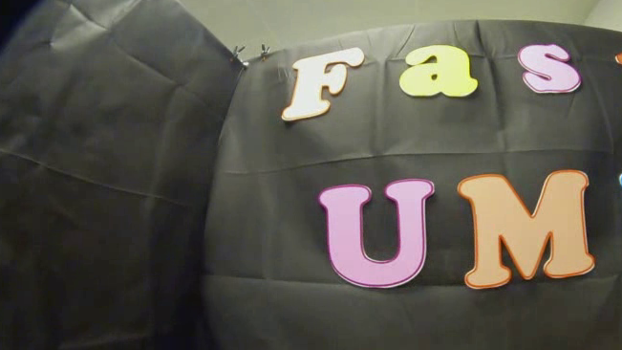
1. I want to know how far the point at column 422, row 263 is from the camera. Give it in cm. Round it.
Roughly 61cm.
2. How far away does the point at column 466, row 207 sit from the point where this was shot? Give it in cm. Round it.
Roughly 61cm.
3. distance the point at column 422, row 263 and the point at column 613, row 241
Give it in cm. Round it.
Roughly 48cm.
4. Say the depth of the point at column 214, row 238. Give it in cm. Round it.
Roughly 93cm.
